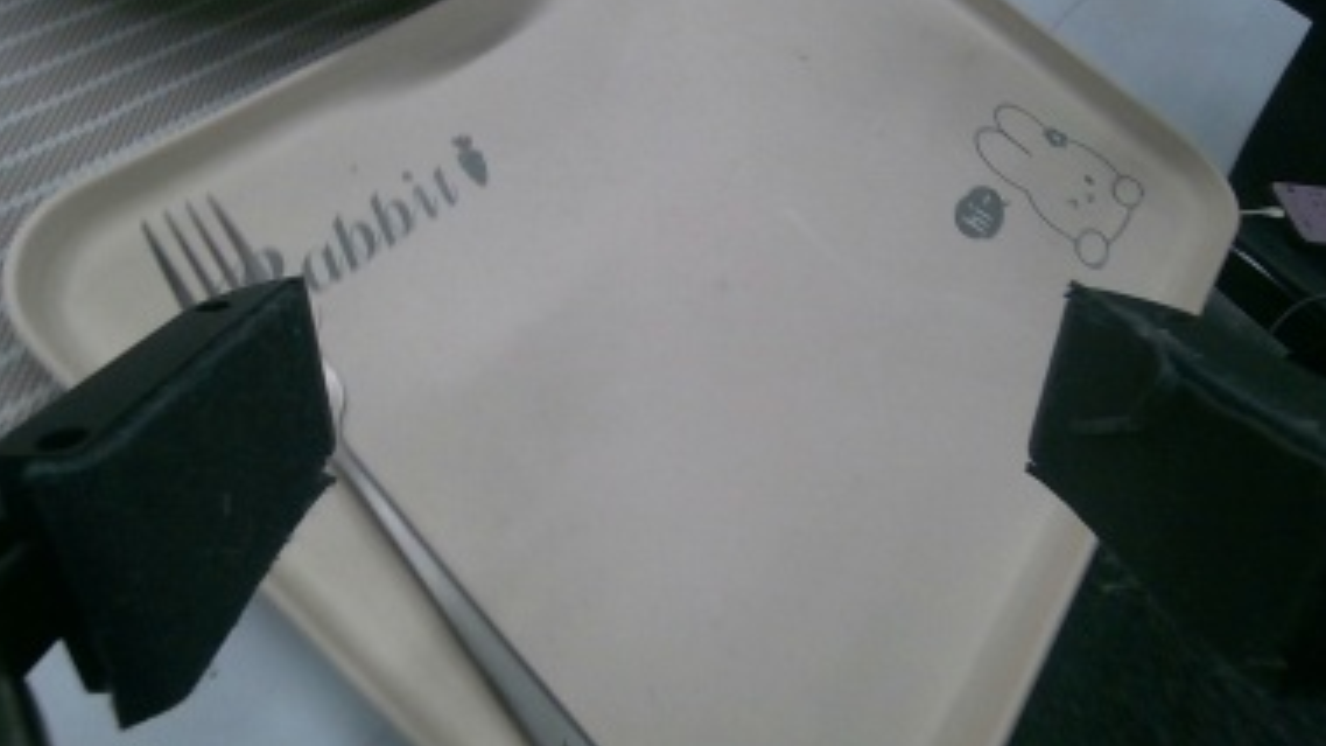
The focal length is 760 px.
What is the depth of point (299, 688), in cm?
16.7
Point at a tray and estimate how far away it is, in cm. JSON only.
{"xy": [687, 211], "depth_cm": 25.3}
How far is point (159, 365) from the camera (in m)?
0.070
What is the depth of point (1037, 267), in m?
0.286
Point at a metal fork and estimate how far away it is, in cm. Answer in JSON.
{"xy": [211, 253], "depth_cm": 20.3}
